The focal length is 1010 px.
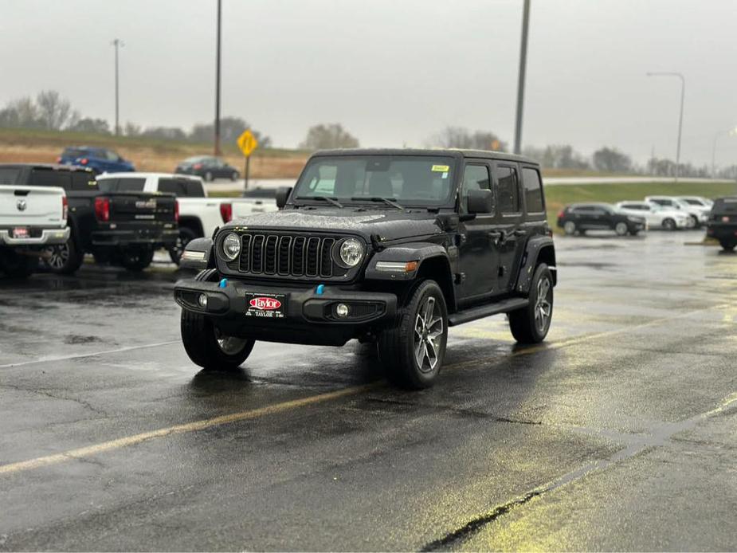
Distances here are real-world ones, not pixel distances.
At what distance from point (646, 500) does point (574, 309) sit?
9575 mm

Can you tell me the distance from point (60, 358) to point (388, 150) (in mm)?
3699

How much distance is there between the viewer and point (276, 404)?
7676mm

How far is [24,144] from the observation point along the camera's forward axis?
68.7 meters

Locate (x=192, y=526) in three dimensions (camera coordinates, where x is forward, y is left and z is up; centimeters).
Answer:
(481, 84, -118)

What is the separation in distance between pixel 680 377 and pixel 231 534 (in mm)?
5675

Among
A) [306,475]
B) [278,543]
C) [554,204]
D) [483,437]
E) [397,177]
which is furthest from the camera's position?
[554,204]

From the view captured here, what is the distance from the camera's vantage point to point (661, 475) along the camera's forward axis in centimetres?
588

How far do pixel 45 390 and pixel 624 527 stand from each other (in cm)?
492

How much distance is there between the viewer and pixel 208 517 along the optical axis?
4.94 meters

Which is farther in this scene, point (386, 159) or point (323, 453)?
point (386, 159)

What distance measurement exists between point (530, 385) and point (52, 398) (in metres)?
3.91

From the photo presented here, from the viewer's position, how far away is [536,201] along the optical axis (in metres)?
11.4

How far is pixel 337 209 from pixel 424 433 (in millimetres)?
2860

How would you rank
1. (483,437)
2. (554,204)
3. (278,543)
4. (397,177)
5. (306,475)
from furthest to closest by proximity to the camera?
(554,204)
(397,177)
(483,437)
(306,475)
(278,543)

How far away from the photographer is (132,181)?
2112cm

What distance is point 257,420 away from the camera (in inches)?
280

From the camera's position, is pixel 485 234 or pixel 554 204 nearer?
pixel 485 234

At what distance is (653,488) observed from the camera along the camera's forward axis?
18.4 feet

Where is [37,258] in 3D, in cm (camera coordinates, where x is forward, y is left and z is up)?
(1864, 610, 33)

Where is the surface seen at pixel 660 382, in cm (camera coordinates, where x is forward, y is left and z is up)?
(893, -257, -93)

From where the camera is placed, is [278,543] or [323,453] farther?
[323,453]

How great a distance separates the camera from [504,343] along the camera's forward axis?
442 inches
